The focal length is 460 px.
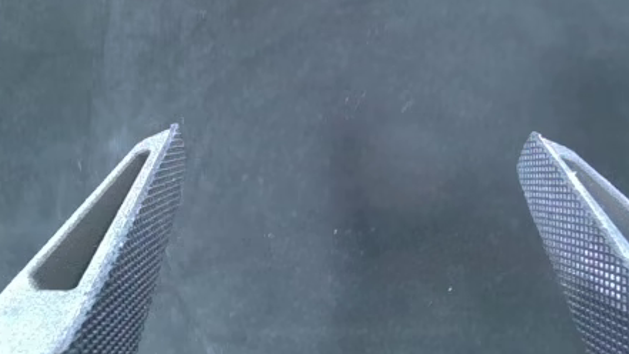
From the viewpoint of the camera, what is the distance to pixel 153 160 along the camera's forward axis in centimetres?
11.4

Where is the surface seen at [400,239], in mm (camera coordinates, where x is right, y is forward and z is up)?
(37, 199, -27)

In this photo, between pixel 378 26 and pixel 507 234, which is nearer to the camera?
pixel 507 234

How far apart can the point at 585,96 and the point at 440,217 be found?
93mm

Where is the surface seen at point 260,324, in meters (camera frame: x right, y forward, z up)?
(-0.022, 0.191, -0.061)

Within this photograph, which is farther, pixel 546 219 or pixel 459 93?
pixel 459 93

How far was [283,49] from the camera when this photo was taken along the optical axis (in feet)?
0.76

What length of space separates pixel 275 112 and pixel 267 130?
0.01m

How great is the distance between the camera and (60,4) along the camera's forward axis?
0.25 m

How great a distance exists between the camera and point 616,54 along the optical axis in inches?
8.72

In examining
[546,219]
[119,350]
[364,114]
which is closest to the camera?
[119,350]

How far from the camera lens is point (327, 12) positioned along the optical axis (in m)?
0.24

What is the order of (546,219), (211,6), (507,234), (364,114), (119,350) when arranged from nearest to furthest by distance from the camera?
(119,350) < (546,219) < (507,234) < (364,114) < (211,6)

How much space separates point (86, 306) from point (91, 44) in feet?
0.65

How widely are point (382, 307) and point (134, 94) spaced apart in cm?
15.4

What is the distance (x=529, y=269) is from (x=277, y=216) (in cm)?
10.9

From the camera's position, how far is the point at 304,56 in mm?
229

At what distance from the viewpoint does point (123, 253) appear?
0.09 m

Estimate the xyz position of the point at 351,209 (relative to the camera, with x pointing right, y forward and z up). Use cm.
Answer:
(1.6, 20.4, -1.4)

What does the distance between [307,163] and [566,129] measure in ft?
0.40

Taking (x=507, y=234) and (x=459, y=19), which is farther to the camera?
(x=459, y=19)

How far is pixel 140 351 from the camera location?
192 mm

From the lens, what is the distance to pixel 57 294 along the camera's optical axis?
0.267 ft
